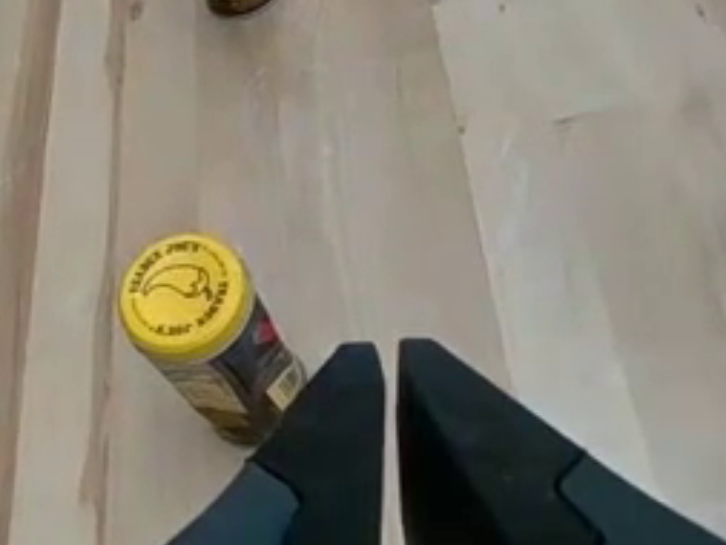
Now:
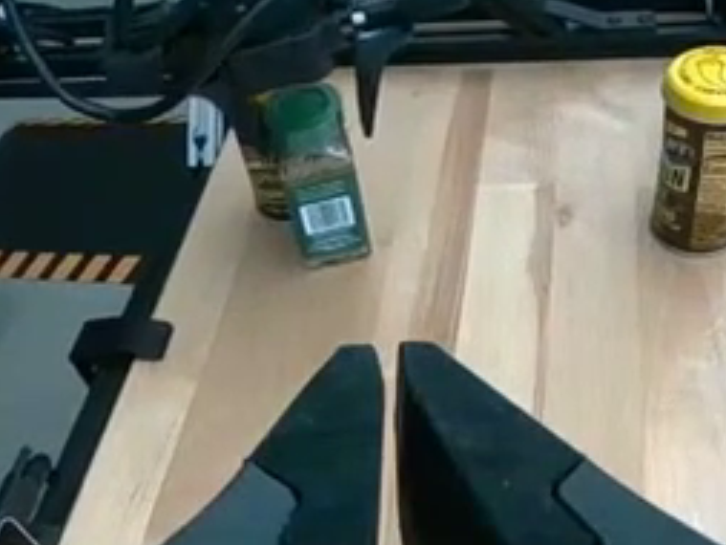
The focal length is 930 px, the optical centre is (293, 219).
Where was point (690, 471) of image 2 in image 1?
[235, 203]
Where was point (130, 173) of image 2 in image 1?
out of view
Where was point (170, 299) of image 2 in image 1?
out of view
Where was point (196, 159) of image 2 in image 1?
out of view
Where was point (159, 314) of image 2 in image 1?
out of view
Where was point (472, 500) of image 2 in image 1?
on the gripper
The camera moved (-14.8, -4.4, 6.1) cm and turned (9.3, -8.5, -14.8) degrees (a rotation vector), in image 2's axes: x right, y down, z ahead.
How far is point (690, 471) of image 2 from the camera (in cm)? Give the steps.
Match in image 1: (235, 203)
Lens distortion: small
Without the rotation = (235, 203) rotated by (-9.3, 8.5, 14.8) degrees = (359, 357)
Parallax in x = 359 - 690 = -331 px
Pixels from centre = 359 - 293 = 66 px
Depth = (focal length · move right - pixels from centre · move ahead) / parallax = (930 · (-14.8) - 66 · 6.1) / (-331) = (-13764 - 402.6) / (-331) = -14166.6 / (-331) = 42.8 cm
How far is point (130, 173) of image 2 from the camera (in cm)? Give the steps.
Match in image 1: out of view, so can't triangulate
Depth by eye ≈ 200.1 cm
